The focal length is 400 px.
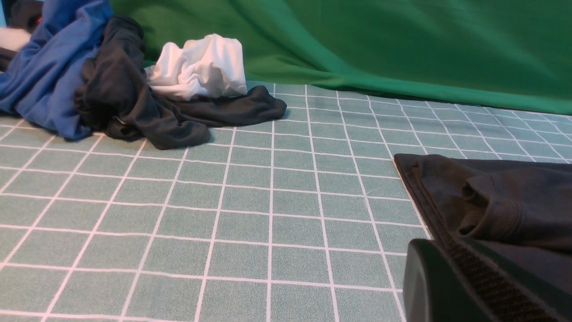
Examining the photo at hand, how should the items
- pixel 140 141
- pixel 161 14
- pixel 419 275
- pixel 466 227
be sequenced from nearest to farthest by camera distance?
1. pixel 419 275
2. pixel 466 227
3. pixel 140 141
4. pixel 161 14

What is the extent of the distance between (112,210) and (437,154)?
1.225ft

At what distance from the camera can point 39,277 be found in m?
0.28

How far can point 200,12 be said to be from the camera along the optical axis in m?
0.59

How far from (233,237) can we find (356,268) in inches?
4.10

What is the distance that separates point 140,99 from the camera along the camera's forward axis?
1.389 ft

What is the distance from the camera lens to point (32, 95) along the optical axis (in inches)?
17.14

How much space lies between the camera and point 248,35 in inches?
23.83

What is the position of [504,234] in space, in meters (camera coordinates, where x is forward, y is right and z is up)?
(0.317, 0.169, -0.053)

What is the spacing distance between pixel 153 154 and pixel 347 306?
0.26 m

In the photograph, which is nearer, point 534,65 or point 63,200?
point 63,200

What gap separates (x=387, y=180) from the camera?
440mm

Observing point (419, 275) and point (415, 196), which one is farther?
point (415, 196)

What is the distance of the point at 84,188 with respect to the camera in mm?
368

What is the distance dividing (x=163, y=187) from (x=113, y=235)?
0.07m

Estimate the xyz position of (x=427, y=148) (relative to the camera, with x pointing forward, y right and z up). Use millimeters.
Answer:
(511, 177, 22)

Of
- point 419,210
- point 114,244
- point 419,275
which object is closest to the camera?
point 419,275

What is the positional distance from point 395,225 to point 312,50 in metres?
0.33

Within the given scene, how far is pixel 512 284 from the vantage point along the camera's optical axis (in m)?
0.09

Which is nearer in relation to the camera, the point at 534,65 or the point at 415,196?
the point at 415,196

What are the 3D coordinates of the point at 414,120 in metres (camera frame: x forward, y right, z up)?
(0.578, 0.182, 0.066)

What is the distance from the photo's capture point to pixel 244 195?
38.8 cm

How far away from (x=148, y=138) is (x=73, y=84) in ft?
0.33
